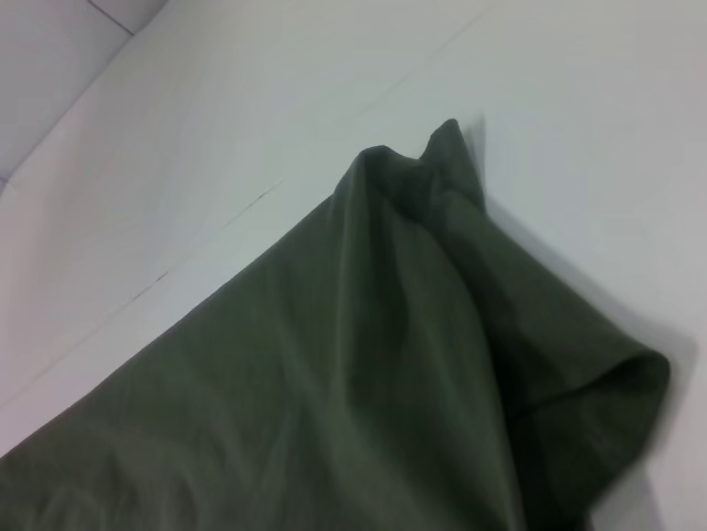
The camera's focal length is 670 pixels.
point (57, 43) depth estimate: 103 centimetres
distance from point (658, 342) to point (523, 458): 6 centimetres
point (658, 342)/point (44, 295) closer to camera: point (658, 342)
point (531, 502) depth from viewpoint: 22 centimetres
which farther point (523, 458) vs point (108, 70): point (108, 70)
point (646, 334) range from camera: 22 centimetres
